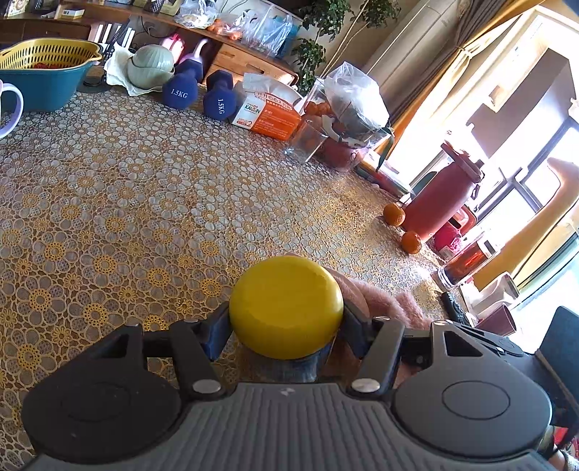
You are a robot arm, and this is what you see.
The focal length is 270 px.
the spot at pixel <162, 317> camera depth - 7.5 inches
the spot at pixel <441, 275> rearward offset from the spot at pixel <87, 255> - 14.9 inches
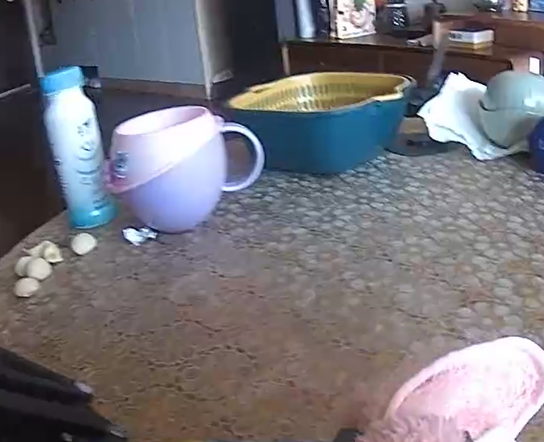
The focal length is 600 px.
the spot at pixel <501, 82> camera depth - 23.2 inches
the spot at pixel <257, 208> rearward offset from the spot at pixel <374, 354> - 8.7 inches
